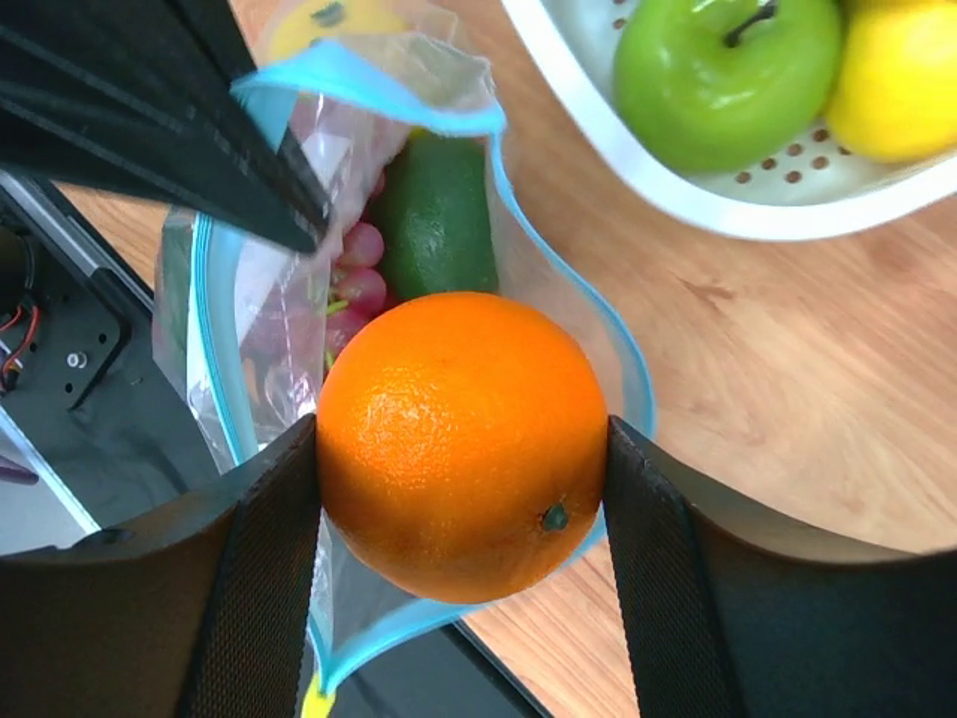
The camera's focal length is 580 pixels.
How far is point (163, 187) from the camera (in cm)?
12.7
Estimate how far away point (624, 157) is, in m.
0.20
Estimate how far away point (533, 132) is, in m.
0.29
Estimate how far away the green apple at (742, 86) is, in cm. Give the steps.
True size ≈ 7.6 cm
Edges: (613, 86), (830, 86)
Size in pixels = 830 - 613 = 217 px
Depth = focal length · true size / size in pixels = 580 · 7.6 / 217 = 20.3 cm
